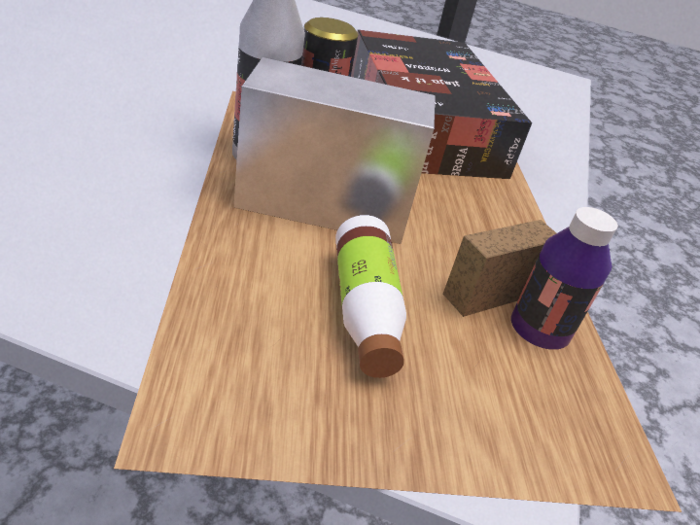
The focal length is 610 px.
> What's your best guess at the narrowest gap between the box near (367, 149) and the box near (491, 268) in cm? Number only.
7
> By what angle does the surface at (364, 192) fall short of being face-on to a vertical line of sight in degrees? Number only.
90
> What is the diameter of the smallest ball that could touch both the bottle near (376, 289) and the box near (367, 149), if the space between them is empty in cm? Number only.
3
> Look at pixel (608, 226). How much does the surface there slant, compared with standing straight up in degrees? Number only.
89
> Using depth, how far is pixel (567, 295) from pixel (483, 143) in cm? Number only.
26
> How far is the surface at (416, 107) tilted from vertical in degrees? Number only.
90
